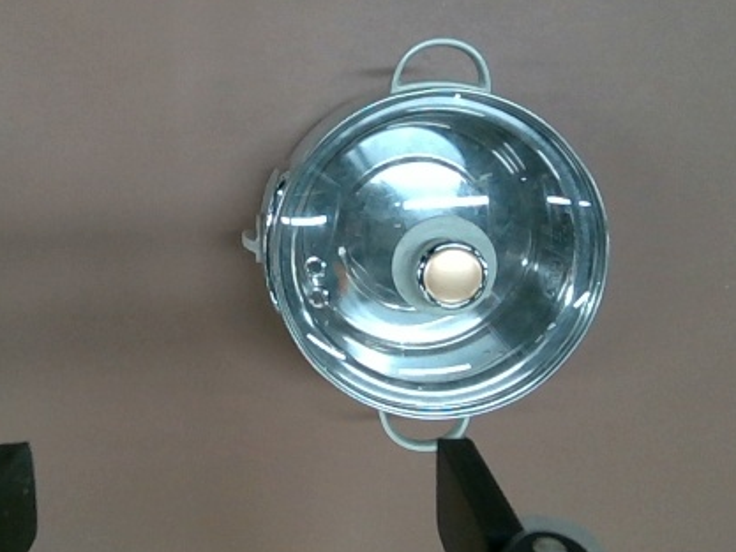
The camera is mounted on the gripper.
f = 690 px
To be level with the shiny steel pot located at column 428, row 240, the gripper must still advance 289 millimetres.
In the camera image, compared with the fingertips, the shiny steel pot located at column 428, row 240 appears higher.
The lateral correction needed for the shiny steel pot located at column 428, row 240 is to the right.
